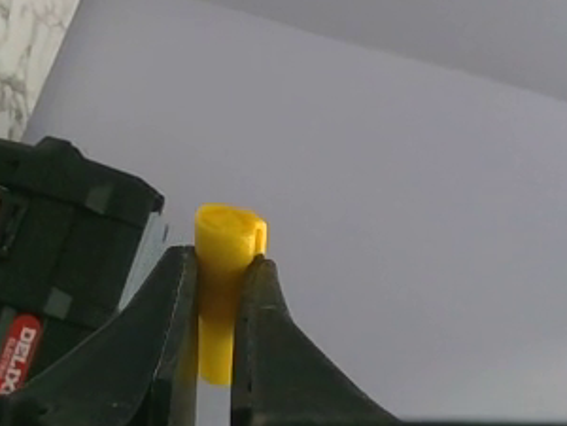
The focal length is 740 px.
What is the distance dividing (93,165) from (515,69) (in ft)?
1.859

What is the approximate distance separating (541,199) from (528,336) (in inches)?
6.91

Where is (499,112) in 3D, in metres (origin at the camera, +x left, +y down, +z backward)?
(-0.286, -0.133, -0.991)

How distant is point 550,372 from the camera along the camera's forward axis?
2.961 ft

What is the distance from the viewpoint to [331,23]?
3.195 feet

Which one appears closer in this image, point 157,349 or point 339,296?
point 157,349

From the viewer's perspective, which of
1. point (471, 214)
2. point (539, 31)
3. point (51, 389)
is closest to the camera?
point (51, 389)

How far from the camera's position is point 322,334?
0.892 metres

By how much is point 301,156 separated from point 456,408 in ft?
1.167

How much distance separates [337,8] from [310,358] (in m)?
0.894

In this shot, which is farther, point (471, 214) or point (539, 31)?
point (471, 214)

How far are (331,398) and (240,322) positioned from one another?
27mm

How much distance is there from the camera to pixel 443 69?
3.293ft

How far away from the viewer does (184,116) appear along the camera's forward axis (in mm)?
954

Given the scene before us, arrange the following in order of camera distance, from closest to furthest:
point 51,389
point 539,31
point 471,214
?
1. point 51,389
2. point 539,31
3. point 471,214

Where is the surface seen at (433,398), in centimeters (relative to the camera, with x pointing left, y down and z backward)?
(-17.4, 21.5, -88.2)

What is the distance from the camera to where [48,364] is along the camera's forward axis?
0.632m

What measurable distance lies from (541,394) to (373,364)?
201mm

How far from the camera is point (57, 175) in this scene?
0.670 meters

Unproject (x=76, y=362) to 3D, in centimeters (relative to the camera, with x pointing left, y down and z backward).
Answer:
(2.5, 1.8, -9.0)

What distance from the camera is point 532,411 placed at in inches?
34.92

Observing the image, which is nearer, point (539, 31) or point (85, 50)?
point (539, 31)

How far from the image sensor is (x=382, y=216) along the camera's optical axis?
0.939 metres
